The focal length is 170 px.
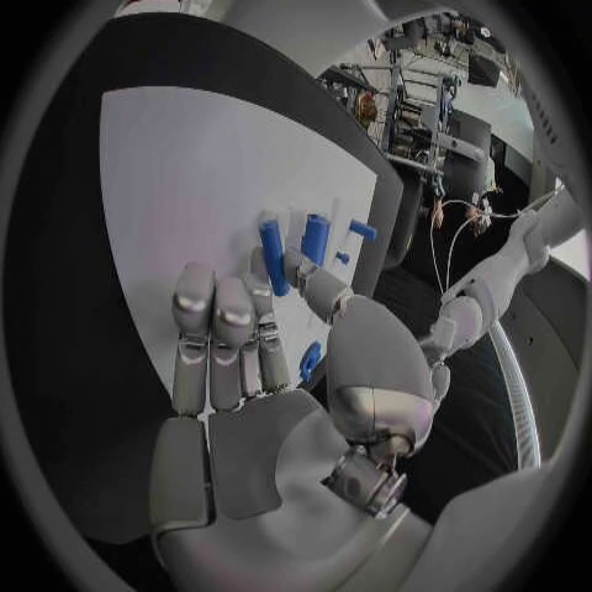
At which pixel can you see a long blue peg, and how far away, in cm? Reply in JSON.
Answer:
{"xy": [273, 255], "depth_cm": 12.9}

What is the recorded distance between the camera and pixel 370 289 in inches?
24.69

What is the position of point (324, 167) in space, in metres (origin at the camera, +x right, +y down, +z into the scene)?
(0.036, -0.111, 0.156)

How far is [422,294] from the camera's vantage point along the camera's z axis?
210.6 centimetres

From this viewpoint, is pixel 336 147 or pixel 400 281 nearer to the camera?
pixel 336 147

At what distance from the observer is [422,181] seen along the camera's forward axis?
3.264 feet

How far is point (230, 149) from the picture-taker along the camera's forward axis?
0.284 ft

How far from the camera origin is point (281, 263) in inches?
5.29

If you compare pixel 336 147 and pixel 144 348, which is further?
pixel 336 147

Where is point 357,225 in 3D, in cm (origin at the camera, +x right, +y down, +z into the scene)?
(10.1, -8.7, 23.4)

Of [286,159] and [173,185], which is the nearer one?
[173,185]

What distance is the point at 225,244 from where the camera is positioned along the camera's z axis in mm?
113

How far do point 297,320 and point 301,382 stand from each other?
220mm

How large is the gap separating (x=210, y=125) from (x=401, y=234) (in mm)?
1486

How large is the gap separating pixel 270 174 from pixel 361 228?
16.8 cm

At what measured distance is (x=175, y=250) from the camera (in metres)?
0.09

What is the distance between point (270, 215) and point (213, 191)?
0.05 metres

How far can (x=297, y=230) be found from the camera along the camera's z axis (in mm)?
164
